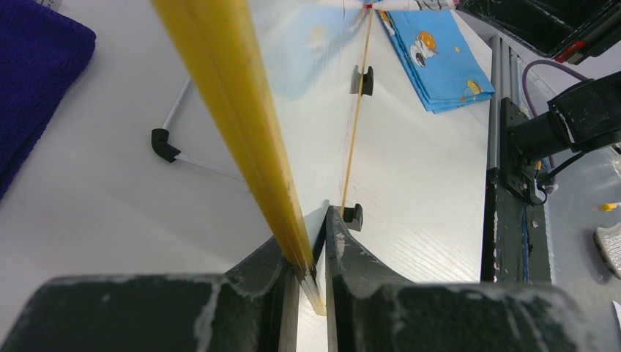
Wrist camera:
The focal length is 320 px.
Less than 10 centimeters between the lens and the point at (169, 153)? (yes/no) no
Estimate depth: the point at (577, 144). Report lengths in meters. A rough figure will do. 0.42 meters
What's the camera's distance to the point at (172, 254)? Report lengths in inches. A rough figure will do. 8 inches
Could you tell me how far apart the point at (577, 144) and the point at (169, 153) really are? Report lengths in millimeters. 502 millimeters
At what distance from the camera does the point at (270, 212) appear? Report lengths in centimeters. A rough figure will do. 7 centimeters
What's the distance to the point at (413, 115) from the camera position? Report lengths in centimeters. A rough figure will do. 40 centimeters
